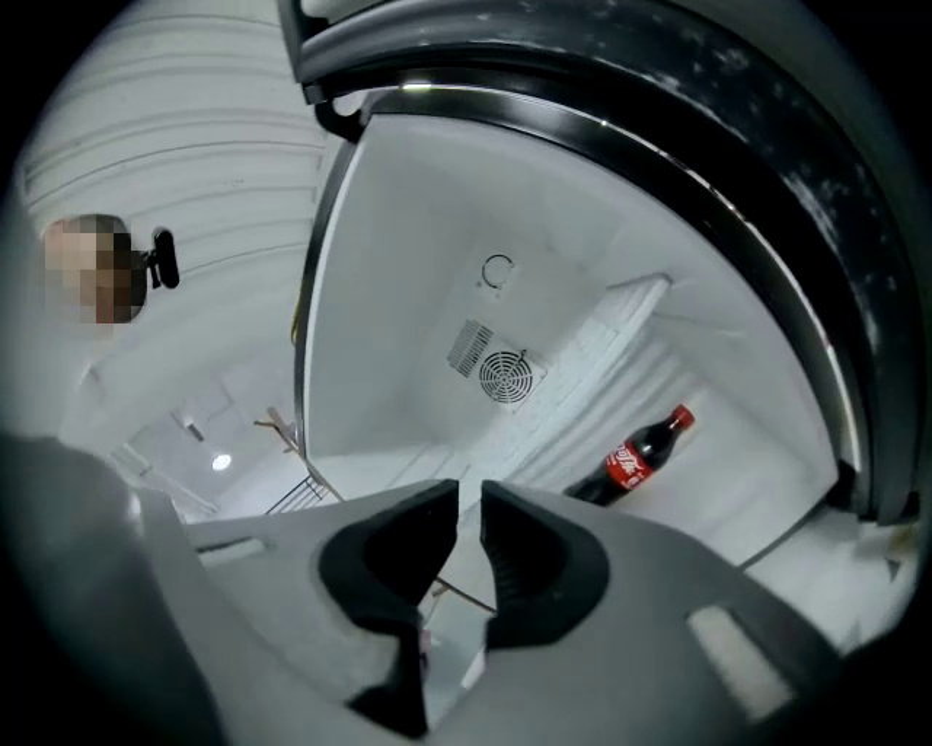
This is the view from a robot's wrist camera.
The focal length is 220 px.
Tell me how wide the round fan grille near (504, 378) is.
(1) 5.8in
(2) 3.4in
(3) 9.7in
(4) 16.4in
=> 2
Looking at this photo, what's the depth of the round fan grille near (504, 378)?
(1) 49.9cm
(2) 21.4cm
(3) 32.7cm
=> 3
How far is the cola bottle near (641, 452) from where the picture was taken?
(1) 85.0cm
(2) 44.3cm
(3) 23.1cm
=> 3
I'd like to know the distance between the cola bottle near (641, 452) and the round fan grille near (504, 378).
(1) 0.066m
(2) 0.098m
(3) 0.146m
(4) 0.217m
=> 4
